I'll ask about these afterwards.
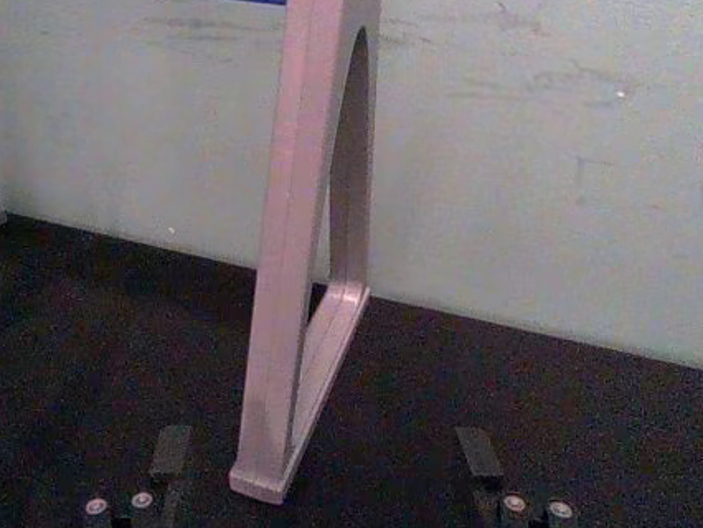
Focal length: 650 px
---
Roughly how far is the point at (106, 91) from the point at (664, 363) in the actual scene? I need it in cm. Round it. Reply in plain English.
Between the point at (106, 91) and the point at (664, 363), the distance is 39cm.

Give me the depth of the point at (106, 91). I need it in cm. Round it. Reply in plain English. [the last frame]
The photo places the point at (106, 91) at a depth of 42cm.

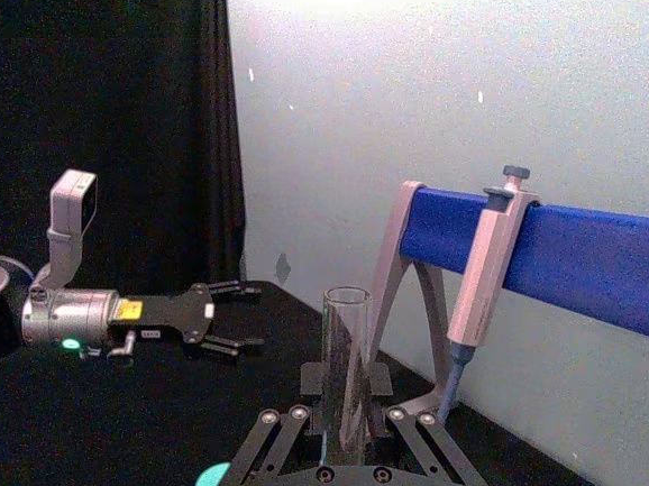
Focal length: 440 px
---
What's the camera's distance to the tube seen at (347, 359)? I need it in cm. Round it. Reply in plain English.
Seen from the camera, the tube seen at (347, 359) lies at a depth of 14cm.

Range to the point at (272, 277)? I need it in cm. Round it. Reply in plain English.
The estimated depth of the point at (272, 277) from the camera is 101cm.

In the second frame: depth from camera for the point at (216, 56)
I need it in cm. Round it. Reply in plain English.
Relative to the camera, the point at (216, 56) sits at a depth of 103cm.

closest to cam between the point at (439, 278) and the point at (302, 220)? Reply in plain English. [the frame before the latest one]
Comparing how far the point at (439, 278) and the point at (302, 220) are from the camera, the nearer is the point at (302, 220).

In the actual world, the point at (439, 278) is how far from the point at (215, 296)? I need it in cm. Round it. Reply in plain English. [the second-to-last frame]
Between the point at (439, 278) and the point at (215, 296), the distance is 15cm.

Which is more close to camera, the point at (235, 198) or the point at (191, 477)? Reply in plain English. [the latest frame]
Of the point at (235, 198) and the point at (191, 477), nearest the camera position is the point at (191, 477).

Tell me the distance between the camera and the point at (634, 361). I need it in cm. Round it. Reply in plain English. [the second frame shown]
Looking through the camera, the point at (634, 361) is about 38cm away.

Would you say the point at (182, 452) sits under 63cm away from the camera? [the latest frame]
yep

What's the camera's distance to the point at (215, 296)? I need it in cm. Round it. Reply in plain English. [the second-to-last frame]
The camera depth at the point at (215, 296) is 42cm.

